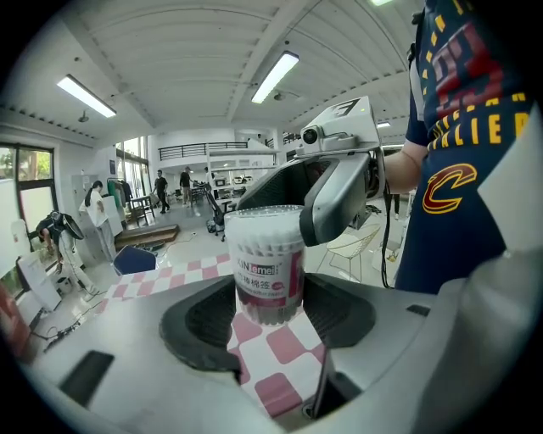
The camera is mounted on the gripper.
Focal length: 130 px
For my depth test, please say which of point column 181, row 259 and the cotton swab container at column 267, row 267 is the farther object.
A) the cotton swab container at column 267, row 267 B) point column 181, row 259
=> B
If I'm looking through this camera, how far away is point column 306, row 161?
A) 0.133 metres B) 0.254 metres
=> A
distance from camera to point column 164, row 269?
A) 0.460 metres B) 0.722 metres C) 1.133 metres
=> A
